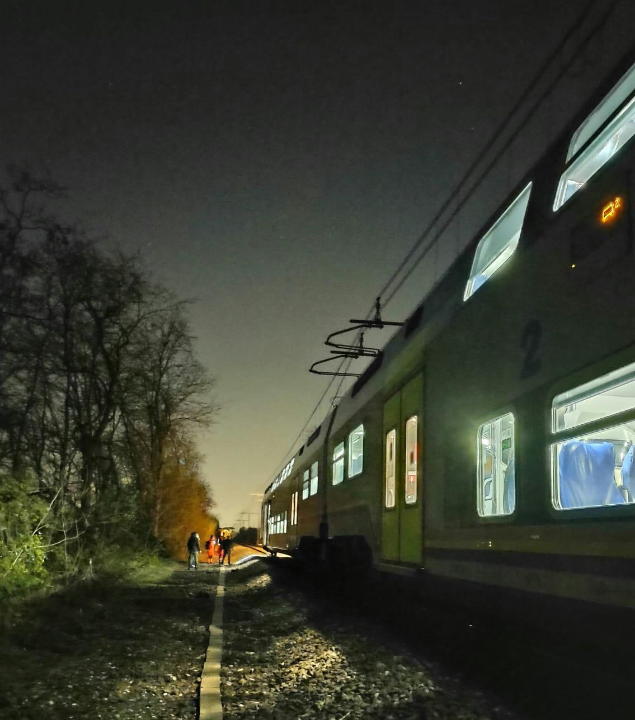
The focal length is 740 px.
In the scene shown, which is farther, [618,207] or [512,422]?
[512,422]

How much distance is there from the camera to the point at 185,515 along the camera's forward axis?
41500mm

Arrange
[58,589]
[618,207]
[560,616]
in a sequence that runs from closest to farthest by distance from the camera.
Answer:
[618,207] < [560,616] < [58,589]

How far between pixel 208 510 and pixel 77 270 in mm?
48647

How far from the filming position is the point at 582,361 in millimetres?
4656

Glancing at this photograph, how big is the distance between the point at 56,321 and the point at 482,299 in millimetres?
10086

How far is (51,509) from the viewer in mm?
12227

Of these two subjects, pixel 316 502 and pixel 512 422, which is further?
pixel 316 502

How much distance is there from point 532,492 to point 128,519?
13.6 meters

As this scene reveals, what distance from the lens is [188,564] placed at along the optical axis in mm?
29141

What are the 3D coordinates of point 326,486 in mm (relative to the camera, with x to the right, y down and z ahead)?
(184, 2601, 15211)

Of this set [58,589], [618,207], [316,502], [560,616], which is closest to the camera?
[618,207]

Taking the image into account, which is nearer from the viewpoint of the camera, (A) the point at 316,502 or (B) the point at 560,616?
(B) the point at 560,616

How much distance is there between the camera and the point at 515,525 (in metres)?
5.45

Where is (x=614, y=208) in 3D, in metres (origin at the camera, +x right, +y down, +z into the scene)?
(1.78, -0.91, 4.46)

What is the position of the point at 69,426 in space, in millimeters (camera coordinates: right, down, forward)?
(-5198, 1399, 15508)

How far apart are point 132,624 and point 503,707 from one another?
225 inches

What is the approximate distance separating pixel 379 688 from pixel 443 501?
207 centimetres

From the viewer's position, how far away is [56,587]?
1198 centimetres

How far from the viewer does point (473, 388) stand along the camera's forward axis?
21.6 feet

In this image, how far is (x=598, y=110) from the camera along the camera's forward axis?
502 centimetres

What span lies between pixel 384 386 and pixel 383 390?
0.25ft

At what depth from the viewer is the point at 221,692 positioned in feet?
18.7
